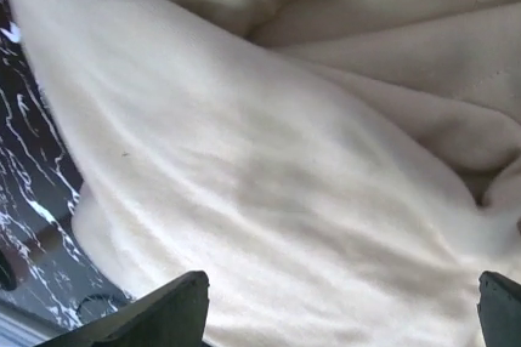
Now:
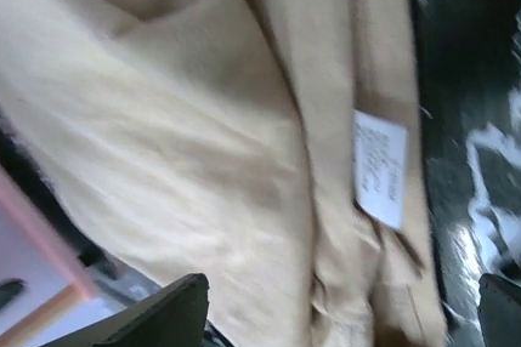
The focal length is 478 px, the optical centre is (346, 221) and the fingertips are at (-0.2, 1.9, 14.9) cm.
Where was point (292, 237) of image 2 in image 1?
[457, 343]
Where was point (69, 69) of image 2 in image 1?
[254, 157]
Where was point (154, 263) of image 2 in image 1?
[226, 330]
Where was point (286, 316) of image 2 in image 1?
out of view
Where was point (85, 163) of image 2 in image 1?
[201, 235]
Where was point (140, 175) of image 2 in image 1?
[283, 261]
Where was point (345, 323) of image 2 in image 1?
out of view
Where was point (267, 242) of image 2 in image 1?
[426, 342]
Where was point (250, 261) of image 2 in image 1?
out of view
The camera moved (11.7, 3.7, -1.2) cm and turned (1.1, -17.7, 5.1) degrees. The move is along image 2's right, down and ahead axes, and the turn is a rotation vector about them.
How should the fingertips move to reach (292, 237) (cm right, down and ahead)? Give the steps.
Same point in image 1: (457, 343)
Lens distortion: small
With the camera's turn undone = (457, 343) rotated by (-1.1, 17.7, -5.1) degrees = (645, 351)
Disparity in x = 645 - 292 = 353 px
Pixels from centre = 645 - 346 = 299 px
Depth = (focal length × move right - pixels from centre × move ahead) / disparity = (478 × 11.7 - 299 × (-1.2)) / 353 = (5592.6 - (-358.8)) / 353 = 5951.4 / 353 = 16.9 cm
Right of the camera = (x - centre x) × depth / focal length = (292 - 346) × 16.9 / 478 = -1.9 cm
Down from the camera = (y - centre y) × depth / focal length = (237 - 221) × 16.9 / 478 = 0.6 cm
From the fingertips = (right, down, depth) - fingertips = (-1.9, 0.6, 16.9) - (-0.2, 1.9, 14.9) = (-1.7, -1.3, 2.0) cm
Between the fingers? no
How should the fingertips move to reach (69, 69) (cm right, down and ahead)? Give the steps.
Same point in image 1: (254, 157)
Lens distortion: small
With the camera's turn undone = (254, 157) rotated by (-1.1, 17.7, -5.1) degrees = (398, 169)
Disparity in x = 398 - 69 = 329 px
Pixels from centre = 398 - 346 = 52 px
Depth = (focal length × move right - pixels from centre × move ahead) / disparity = (478 × 11.7 - 52 × (-1.2)) / 329 = (5592.6 - (-62.4)) / 329 = 5655 / 329 = 17.2 cm
Right of the camera = (x - centre x) × depth / focal length = (69 - 346) × 17.2 / 478 = -10.0 cm
Down from the camera = (y - centre y) × depth / focal length = (69 - 221) × 17.2 / 478 = -5.5 cm
From the fingertips = (right, down, depth) - fingertips = (-10.0, -5.5, 17.2) - (-0.2, 1.9, 14.9) = (-9.8, -7.4, 2.3) cm
Between the fingers? no
